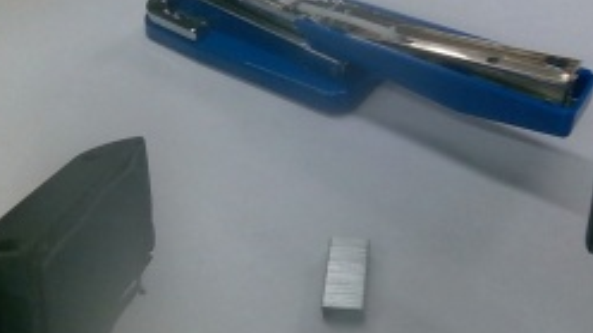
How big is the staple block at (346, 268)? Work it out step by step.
Actual span ~ 2.4 cm
Edges: (343, 317), (349, 238)
Span in the image = sqrt((349 - 343)**2 + (317 - 238)**2) = 79 px
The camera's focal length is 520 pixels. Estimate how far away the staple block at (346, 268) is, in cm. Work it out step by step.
Depth = focal length * actual span / span in the image = 520 * 2.4 / 79 = 15.8 cm
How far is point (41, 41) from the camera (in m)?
0.283
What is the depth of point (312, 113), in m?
0.220
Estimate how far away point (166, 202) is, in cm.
19.5
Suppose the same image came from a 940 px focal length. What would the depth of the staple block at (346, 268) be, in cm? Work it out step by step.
Depth = focal length * actual span / span in the image = 940 * 2.4 / 79 = 28.6 cm
